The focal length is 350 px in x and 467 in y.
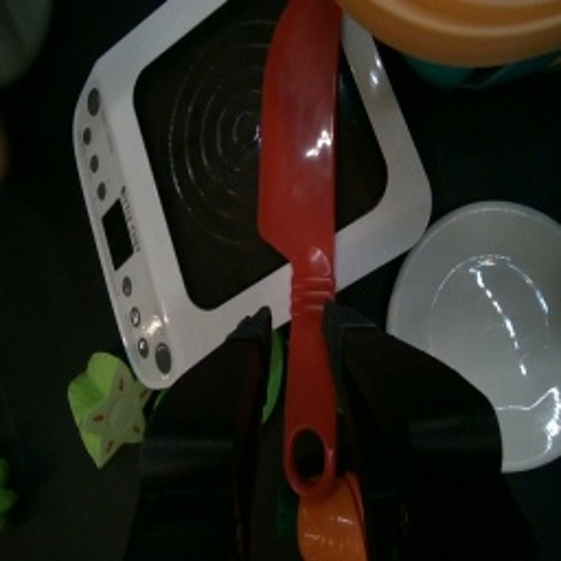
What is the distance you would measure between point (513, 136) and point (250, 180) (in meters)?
0.130

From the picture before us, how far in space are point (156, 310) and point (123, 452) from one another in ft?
0.265

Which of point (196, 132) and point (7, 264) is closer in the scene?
point (196, 132)

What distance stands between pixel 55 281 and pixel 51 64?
4.52 inches

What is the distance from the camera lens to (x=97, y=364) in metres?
0.190

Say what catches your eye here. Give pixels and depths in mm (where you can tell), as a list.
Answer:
- red plastic knife (305,200)
- white stove (242,187): 169 mm

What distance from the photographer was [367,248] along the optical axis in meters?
0.153

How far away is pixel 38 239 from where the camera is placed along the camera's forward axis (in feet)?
0.761

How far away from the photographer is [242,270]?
0.549 feet

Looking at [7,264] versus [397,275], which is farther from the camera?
[7,264]

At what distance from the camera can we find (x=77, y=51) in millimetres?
234

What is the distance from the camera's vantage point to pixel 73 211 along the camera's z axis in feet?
0.744

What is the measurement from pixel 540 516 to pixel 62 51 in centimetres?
35.0

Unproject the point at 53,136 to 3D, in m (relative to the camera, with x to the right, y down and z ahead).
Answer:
(-0.157, -0.073, 0.235)

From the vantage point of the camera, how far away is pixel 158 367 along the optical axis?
180 millimetres

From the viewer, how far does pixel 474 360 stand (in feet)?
0.547

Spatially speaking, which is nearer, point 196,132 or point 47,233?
point 196,132

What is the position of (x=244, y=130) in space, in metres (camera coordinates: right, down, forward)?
(-0.019, -0.055, 0.169)
